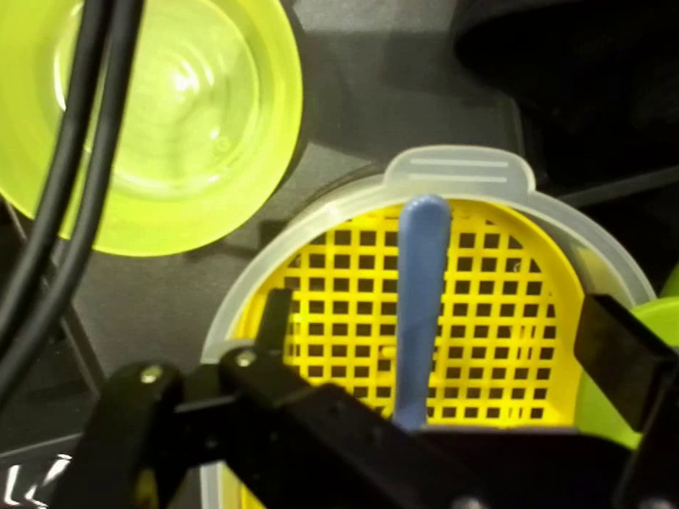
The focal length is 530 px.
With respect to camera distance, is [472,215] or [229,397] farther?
[472,215]

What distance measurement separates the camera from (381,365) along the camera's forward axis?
0.258 meters

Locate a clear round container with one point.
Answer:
[612, 249]

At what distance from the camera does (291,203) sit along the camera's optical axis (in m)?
0.247

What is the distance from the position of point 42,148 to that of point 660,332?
0.240 m

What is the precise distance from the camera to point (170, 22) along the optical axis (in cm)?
22.0

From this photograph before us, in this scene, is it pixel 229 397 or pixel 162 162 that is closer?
pixel 229 397

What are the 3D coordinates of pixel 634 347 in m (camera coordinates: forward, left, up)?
(0.130, -0.073, -0.023)

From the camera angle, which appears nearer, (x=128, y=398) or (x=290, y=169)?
(x=128, y=398)

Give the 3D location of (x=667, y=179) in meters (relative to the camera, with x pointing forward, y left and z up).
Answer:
(0.241, -0.150, 0.034)

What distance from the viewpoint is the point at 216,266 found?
25.7 centimetres

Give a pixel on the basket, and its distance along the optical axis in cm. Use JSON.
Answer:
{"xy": [342, 306], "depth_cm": 24.5}

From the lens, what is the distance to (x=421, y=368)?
214mm

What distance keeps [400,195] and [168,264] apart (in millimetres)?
134

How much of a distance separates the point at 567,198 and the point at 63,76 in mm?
227

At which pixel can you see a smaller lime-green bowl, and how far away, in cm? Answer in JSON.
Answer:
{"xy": [169, 104], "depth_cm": 22.8}

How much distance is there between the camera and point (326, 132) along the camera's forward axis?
0.238 meters

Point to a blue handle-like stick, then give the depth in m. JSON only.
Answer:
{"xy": [421, 298], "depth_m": 0.192}

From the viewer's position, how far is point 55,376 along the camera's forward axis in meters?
0.281

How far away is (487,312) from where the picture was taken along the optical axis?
0.245m

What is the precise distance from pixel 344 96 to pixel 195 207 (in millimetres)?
81
